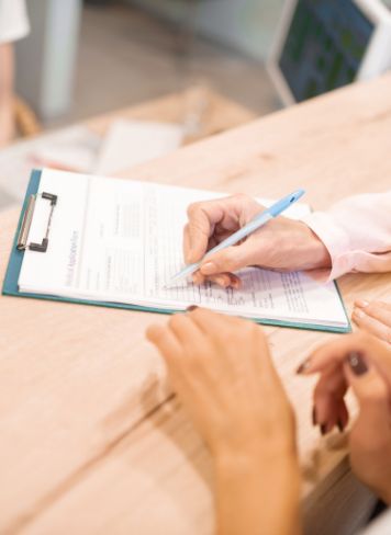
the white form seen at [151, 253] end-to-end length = 272mm.
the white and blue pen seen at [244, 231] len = 136mm.
